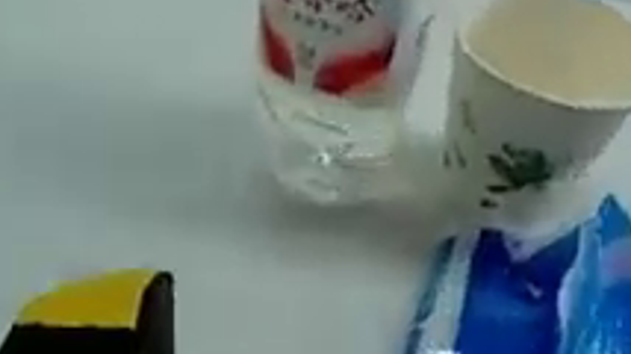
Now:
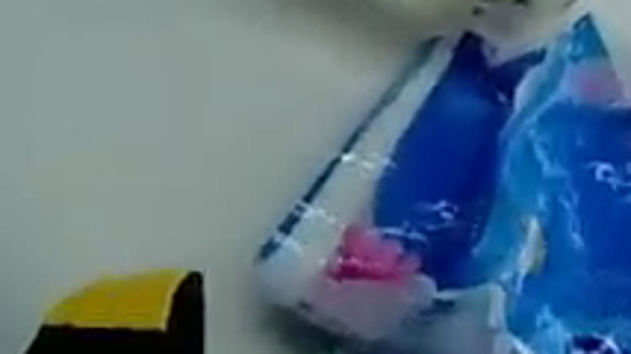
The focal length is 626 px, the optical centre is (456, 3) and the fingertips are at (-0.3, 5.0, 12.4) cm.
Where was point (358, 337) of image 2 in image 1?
out of view
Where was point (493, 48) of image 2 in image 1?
[516, 242]
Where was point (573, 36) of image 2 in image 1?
[600, 222]
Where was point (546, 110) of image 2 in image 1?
[591, 313]
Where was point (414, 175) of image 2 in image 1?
out of view
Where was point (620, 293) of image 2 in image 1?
out of view
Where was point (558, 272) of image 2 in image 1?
out of view
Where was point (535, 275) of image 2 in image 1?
out of view
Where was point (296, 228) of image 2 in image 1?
out of view
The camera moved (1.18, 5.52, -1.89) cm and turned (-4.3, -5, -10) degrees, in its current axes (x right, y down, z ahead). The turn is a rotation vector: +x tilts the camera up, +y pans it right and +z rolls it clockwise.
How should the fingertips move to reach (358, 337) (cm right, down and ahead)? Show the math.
In image 1: out of view, so can't triangulate
Depth by eye: about 13.4 cm
Right of the camera: about -2.4 cm
Down from the camera: about 8.0 cm
From the fingertips = (right, down, depth) - fingertips = (-2.4, 8.0, 13.4) - (-0.3, 5.0, 12.4) = (-2.1, 3.0, 1.0) cm
Is that point where the fingertips would close? no
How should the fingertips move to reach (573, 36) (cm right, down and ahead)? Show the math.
In image 1: (600, 222)
Lens distortion: too large to triangulate
Depth by eye: about 21.6 cm
Right of the camera = (x - centre x) * depth / focal length = (573 - 456) * 21.6 / 626 = 4.0 cm
Down from the camera = (y - centre y) * depth / focal length = (36 - 3) * 21.6 / 626 = 1.1 cm
From the fingertips = (right, down, depth) - fingertips = (4.0, 1.1, 21.6) - (-0.3, 5.0, 12.4) = (4.3, -3.9, 9.2) cm
Is that point where the fingertips would close? no
